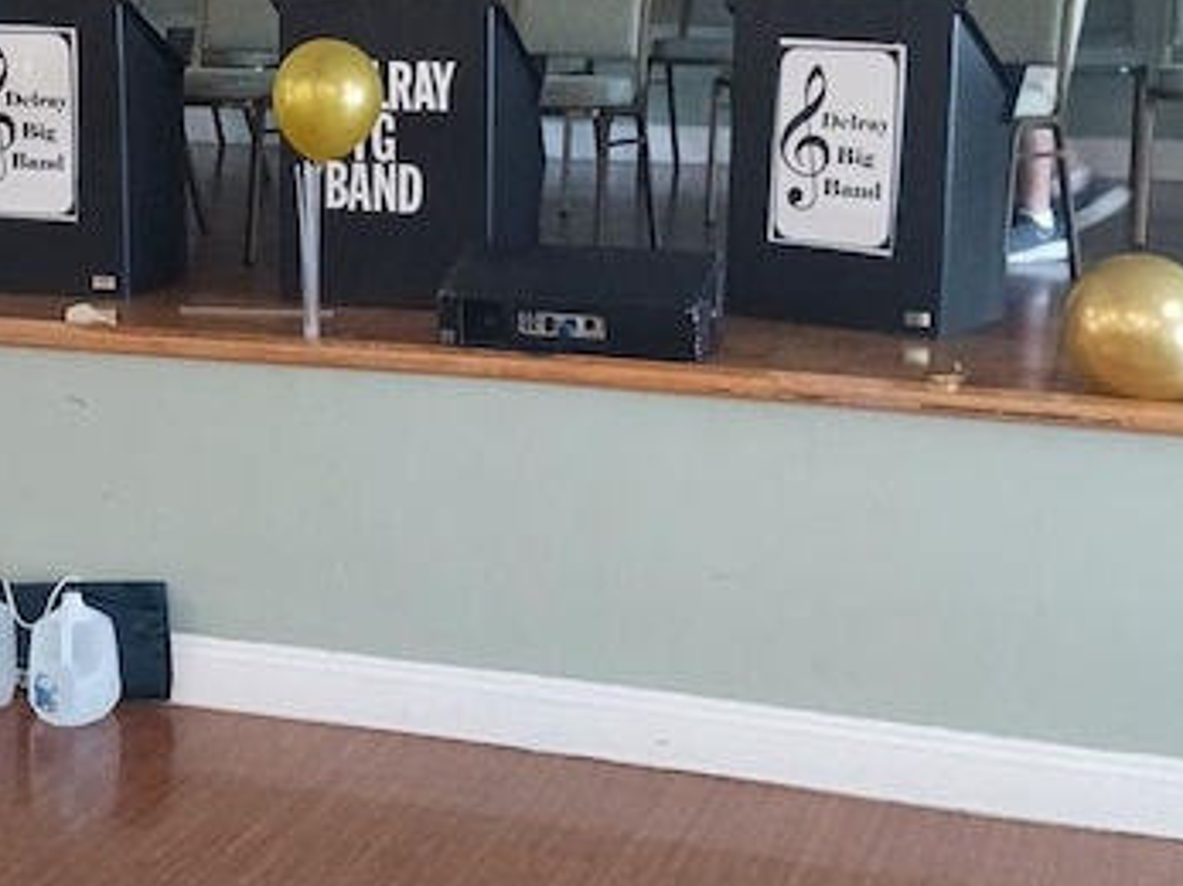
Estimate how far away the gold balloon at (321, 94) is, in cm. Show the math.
Edge pixels: (325, 37), (325, 165)
True span ≈ 20.4 cm
Span in the image = 165 - 37 = 128 px
Focal length ≈ 2220 px
Depth = focal length · true span / span in the image = 2220 · 20.4 / 128 = 353.8 cm
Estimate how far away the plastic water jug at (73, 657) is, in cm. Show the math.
Edge pixels: (72, 586), (72, 729)
True span ≈ 22.9 cm
Span in the image = 729 - 586 = 143 px
Depth = focal length · true span / span in the image = 2220 · 22.9 / 143 = 355.5 cm
